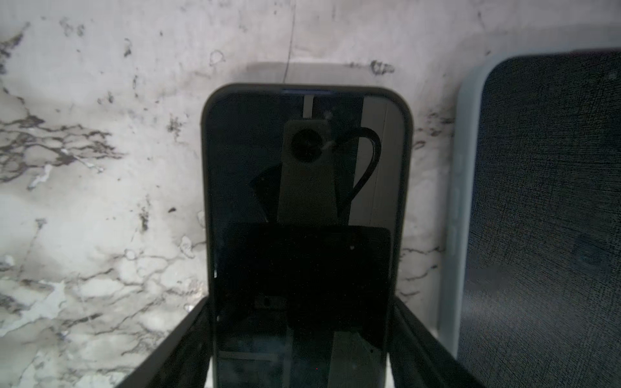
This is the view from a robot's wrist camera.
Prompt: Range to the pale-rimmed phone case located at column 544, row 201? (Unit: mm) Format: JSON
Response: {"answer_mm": 76}

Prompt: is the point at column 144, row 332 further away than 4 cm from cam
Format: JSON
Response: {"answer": true}

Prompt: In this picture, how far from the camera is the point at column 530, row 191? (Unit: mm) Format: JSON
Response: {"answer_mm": 76}

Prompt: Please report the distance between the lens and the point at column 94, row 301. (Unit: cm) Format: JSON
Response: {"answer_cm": 10.3}

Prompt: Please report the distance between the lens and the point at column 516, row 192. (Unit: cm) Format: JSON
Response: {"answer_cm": 7.6}

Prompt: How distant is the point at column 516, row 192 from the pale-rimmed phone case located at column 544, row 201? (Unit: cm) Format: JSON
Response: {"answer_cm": 1.0}

